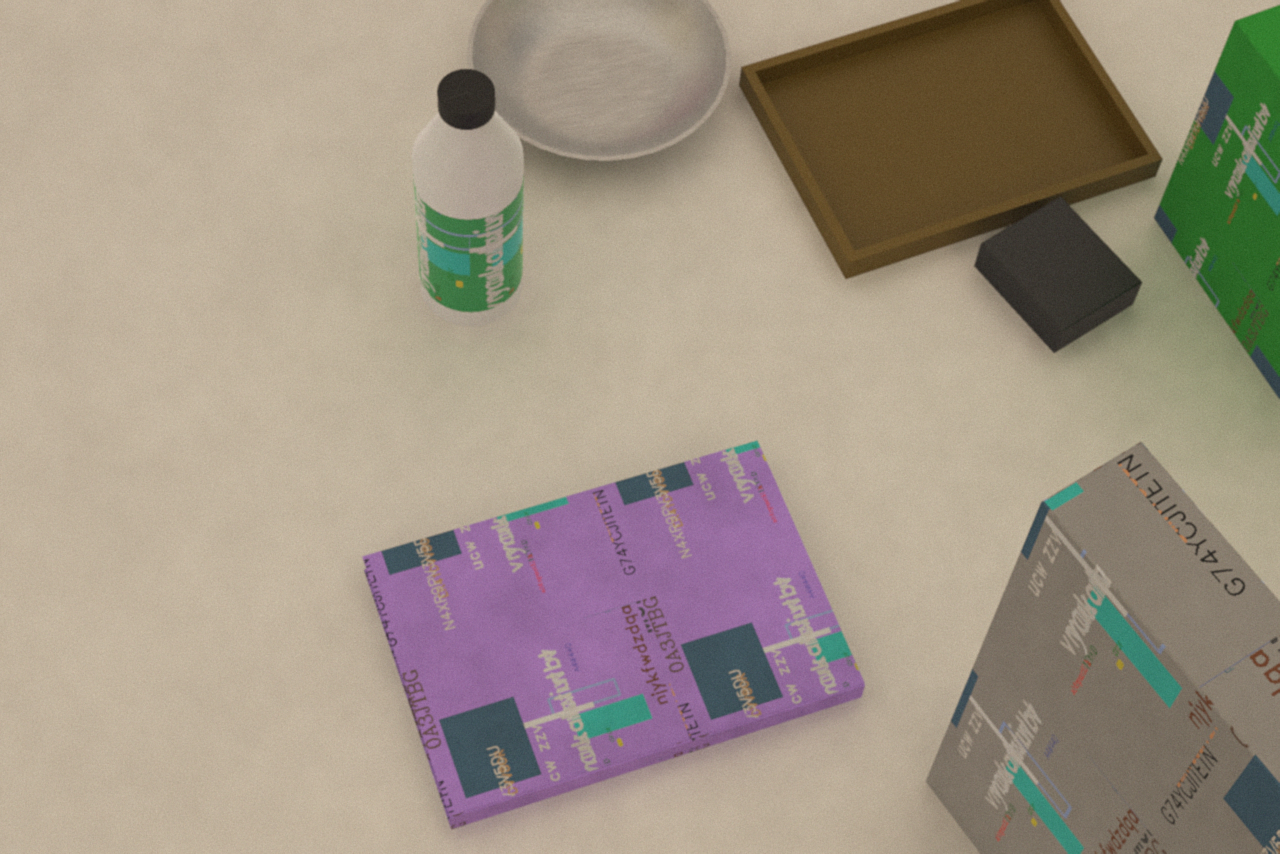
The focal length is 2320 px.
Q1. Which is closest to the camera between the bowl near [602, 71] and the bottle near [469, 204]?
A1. bottle

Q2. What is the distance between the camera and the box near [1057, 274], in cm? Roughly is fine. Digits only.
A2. 135

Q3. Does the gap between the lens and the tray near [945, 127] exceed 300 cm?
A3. no

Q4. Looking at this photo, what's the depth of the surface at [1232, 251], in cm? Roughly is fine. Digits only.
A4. 133

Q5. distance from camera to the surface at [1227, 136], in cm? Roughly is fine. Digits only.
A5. 129

